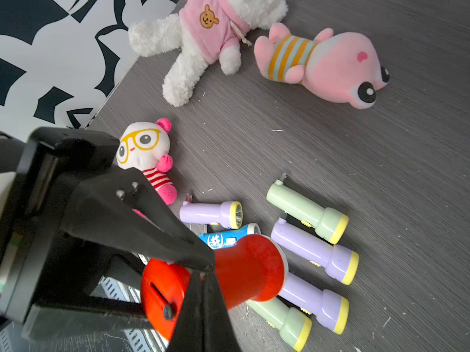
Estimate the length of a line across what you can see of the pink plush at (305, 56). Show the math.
Physical size: about 21.5 cm
Edge pixels: (255, 43), (389, 79)
Size in the image = sqrt((389 - 255)^2 + (79 - 43)^2) = 139 px
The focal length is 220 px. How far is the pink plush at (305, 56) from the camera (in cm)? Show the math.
Distance = focal length * physical size / size in the image = 220 * 21.5 / 139 = 34.0 cm
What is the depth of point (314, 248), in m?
0.334
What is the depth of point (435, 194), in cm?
31.7
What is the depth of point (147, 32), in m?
0.442
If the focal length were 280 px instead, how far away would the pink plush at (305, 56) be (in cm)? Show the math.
Distance = focal length * physical size / size in the image = 280 * 21.5 / 139 = 43.3 cm
